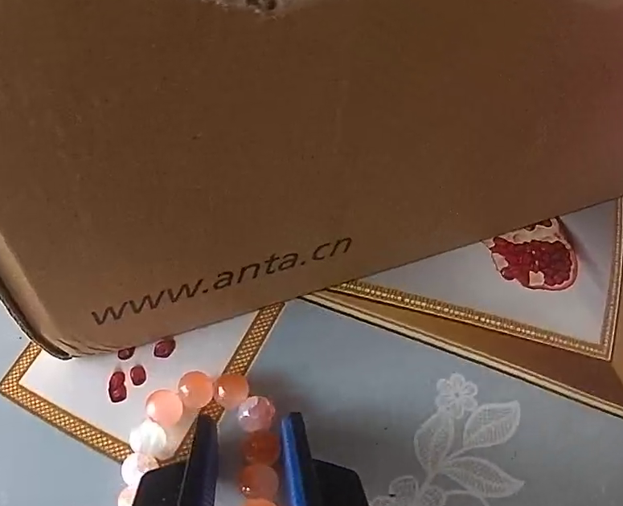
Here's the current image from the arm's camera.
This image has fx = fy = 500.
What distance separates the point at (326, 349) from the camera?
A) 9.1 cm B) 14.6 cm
B
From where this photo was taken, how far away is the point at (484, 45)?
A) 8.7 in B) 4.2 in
B
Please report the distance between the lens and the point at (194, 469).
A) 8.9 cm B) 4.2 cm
A
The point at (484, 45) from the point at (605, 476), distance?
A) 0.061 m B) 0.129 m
B
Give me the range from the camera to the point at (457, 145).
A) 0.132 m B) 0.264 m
A
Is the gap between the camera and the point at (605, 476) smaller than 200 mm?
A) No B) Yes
B
